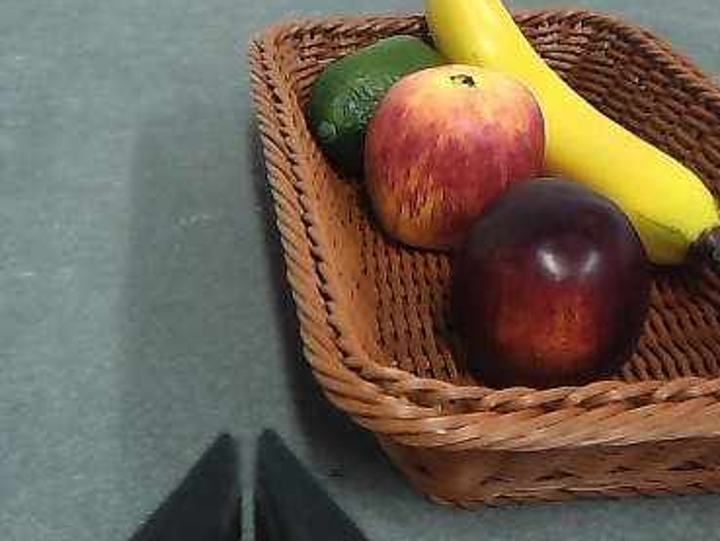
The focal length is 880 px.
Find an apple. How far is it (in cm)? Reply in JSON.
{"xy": [455, 155], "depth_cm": 32.4}
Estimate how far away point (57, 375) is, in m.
0.312
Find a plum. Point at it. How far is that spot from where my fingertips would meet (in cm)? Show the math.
Where the fingertips would meet: at (256, 458), depth ≈ 12.3 cm
Plum: at (549, 280), depth ≈ 26.5 cm
Ahead = object depth - fingertip depth = 26.5 - 12.3 = 14.2 cm
Right of the fingertips ≈ 8.9 cm
Down from the fingertips ≈ -1.9 cm
Distance = √(ahead² + right² + down²) = √(14.2² + 8.9² + (-1.9)²) = 16.9 cm
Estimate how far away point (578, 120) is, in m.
0.373
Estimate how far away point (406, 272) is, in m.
0.349
